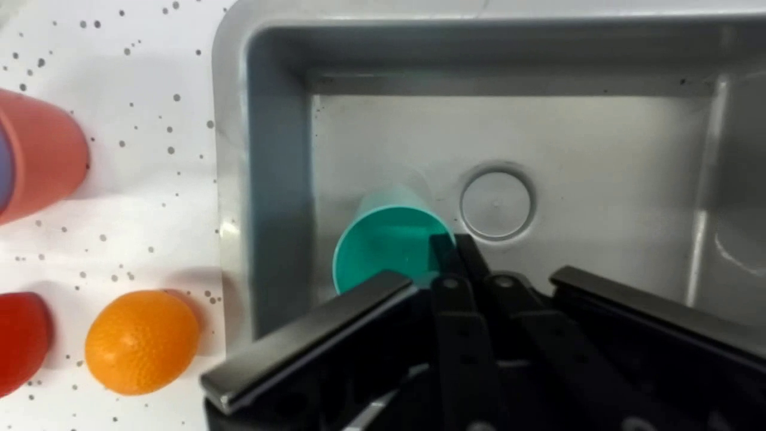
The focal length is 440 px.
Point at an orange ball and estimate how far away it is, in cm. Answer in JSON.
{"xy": [142, 340], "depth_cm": 17.0}
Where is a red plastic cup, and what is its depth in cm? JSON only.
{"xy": [46, 142], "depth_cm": 17.3}
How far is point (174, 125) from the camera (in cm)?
18.9
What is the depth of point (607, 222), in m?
0.23
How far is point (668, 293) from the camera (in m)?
0.23
